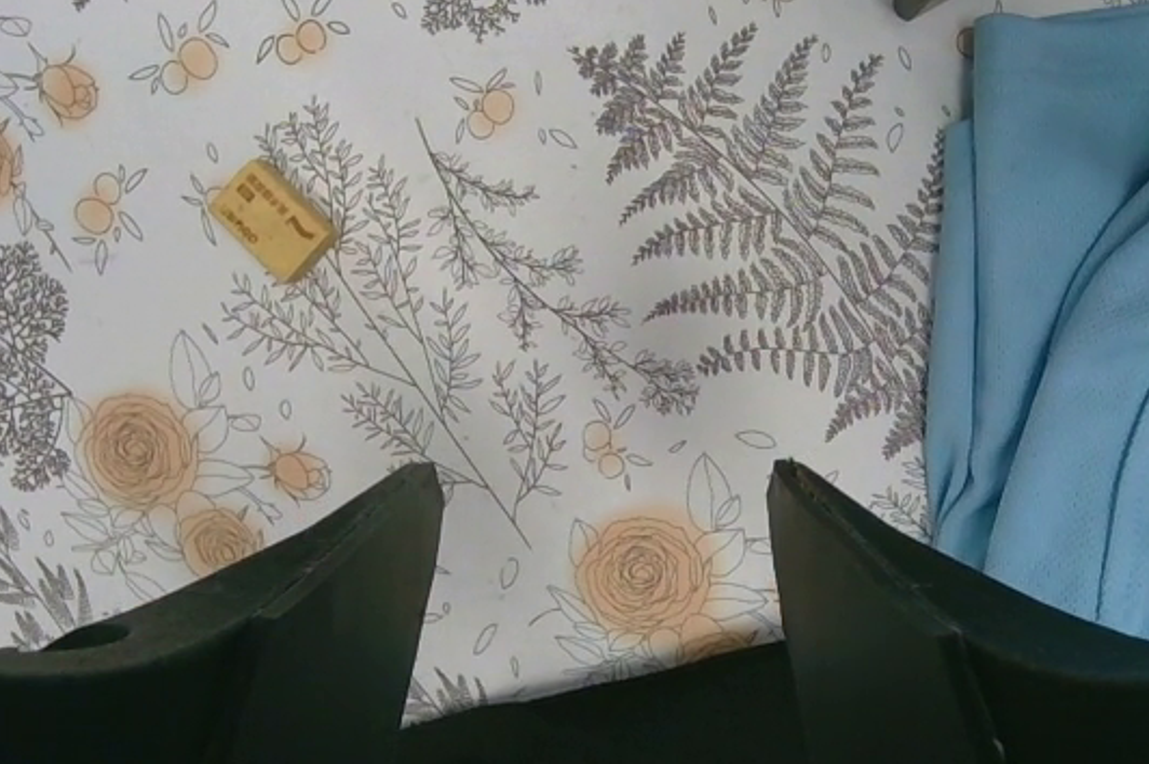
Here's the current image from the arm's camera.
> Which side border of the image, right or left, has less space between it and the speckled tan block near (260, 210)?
left
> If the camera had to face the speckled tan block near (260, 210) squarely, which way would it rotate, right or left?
left
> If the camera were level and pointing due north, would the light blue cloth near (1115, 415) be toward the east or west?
east
